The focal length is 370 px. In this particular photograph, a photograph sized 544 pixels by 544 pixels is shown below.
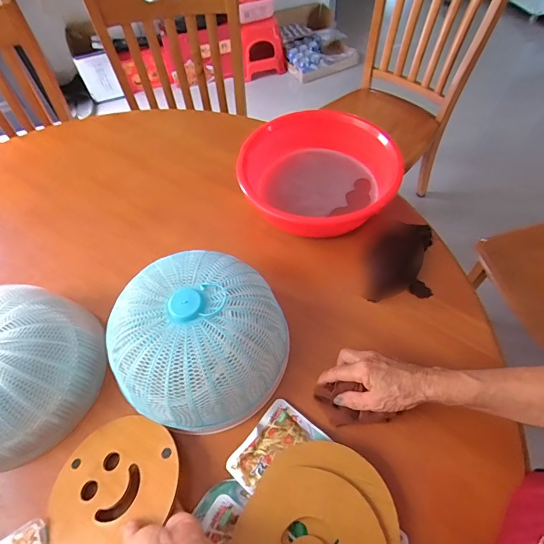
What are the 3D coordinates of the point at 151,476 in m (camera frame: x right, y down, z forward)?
(-0.143, 0.242, 0.450)

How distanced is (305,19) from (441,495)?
262.0 centimetres

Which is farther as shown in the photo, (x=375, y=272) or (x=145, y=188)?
(x=145, y=188)

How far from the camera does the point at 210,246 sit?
664 millimetres

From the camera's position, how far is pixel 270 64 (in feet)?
6.694

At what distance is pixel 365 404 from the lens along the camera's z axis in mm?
452

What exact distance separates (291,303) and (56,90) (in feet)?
3.323

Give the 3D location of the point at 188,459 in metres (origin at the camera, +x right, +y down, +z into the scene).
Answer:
(-0.108, 0.242, 0.490)

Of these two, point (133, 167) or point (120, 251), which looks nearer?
point (120, 251)

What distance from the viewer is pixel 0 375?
443 millimetres

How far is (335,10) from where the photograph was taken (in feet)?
7.198

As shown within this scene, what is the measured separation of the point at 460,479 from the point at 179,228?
0.565 metres

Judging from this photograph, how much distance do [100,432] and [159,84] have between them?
1013 mm

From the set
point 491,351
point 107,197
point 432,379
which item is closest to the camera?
point 432,379

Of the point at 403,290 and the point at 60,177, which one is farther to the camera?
the point at 60,177

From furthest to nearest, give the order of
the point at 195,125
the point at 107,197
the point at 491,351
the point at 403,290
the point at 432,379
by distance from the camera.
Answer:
1. the point at 195,125
2. the point at 107,197
3. the point at 403,290
4. the point at 491,351
5. the point at 432,379

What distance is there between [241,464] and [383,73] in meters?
1.334

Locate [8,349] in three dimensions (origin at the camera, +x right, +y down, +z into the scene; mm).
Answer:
(-323, 94, 460)

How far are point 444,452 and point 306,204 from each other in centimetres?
42.7

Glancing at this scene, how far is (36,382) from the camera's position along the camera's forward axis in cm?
46.0

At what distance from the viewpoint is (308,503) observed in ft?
1.394

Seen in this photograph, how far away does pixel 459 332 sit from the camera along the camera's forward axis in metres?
0.556

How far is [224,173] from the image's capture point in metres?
0.743
